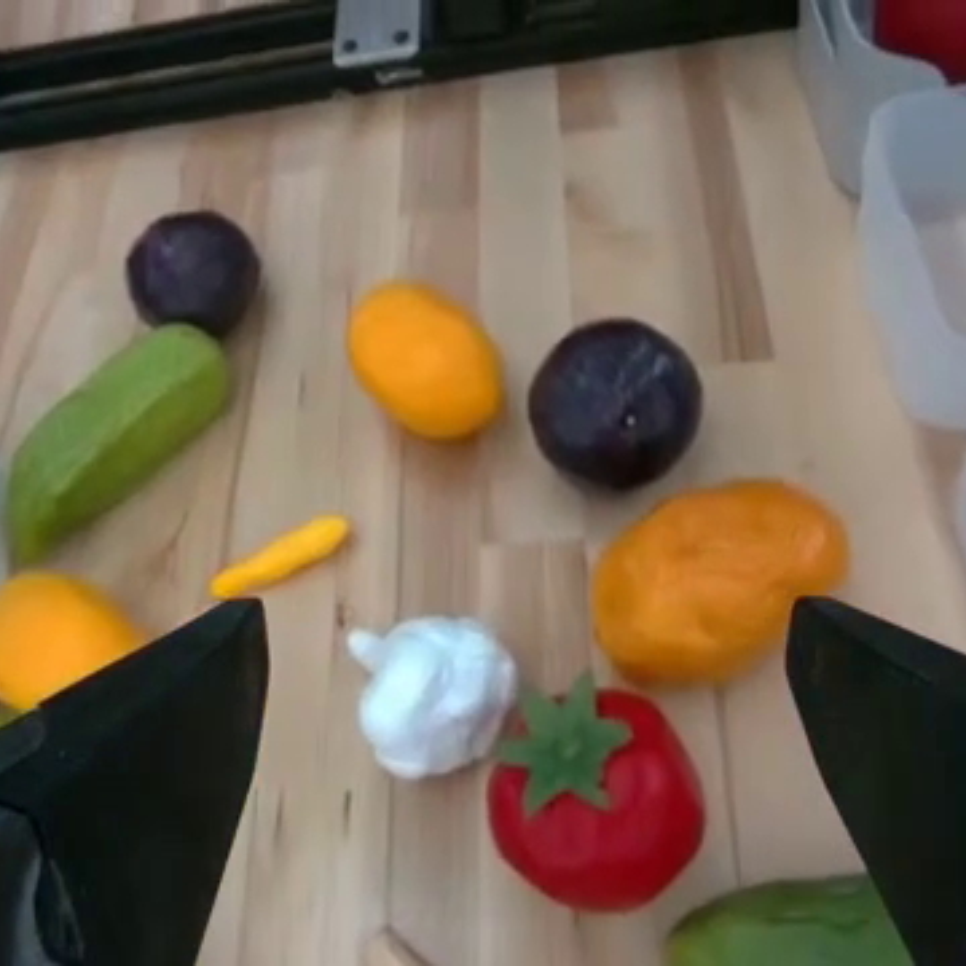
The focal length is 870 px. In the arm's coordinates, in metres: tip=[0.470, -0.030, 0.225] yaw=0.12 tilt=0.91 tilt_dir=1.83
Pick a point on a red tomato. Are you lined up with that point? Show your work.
Red tomato: at (597, 795)
Going straight down, the gripper lands at: (585, 857)
Gap right in the picture ≈ 0.005 m
Gap up in the picture ≈ 0.016 m
Picture right, in the arm's axes = (cos(yaw), sin(yaw)) = (cos(0.12), sin(0.12)) = (0.993, 0.120)
Picture up, in the arm's axes = (-sin(yaw), cos(yaw)) = (-0.120, 0.993)
Move = gap right × picture right + gap up × picture up = 0.005 × (0.993, 0.120) + 0.016 × (-0.120, 0.993) = (0.003, 0.016) m
Goal = tip + move = (0.470, -0.030) + (0.003, 0.016) = (0.473, -0.014) m
Length of the move = √(0.003² + 0.016²) = 0.016 m
Lined up (within 0.02 m)? 0.016 < 0.02, so yes
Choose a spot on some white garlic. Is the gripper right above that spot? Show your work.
White garlic: at (436, 693)
Going straight down, the gripper lands at: (585, 857)
Gap right in the picture ≈ -0.046 m
Gap up in the picture ≈ 0.055 m
Picture right, in the arm's axes = (cos(yaw), sin(yaw)) = (cos(0.12), sin(0.12)) = (0.993, 0.120)
Picture up, in the arm's axes = (-sin(yaw), cos(yaw)) = (-0.120, 0.993)
Move = gap right × picture right + gap up × picture up = -0.046 × (0.993, 0.120) + 0.055 × (-0.120, 0.993) = (-0.052, 0.049) m
Goal = tip + move = (0.470, -0.030) + (-0.052, 0.049) = (0.418, 0.019) m
Length of the move = √((-0.052)² + 0.049²) = 0.071 m
Lined up (within 0.02 m)? 0.071 ≥ 0.02, so no
